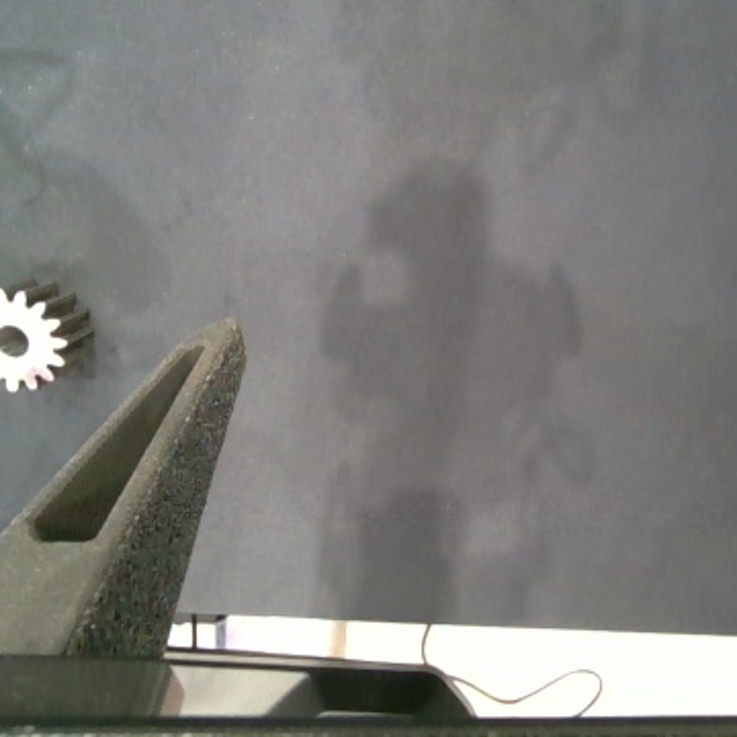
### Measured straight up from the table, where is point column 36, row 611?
Approximately 28.5 cm.

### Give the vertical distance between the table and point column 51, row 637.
Approximately 28.8 cm.

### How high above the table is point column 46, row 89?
Approximately 0.0 cm.

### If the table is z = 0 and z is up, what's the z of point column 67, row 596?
Approximately 28.4 cm.

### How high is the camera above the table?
Approximately 34.5 cm.

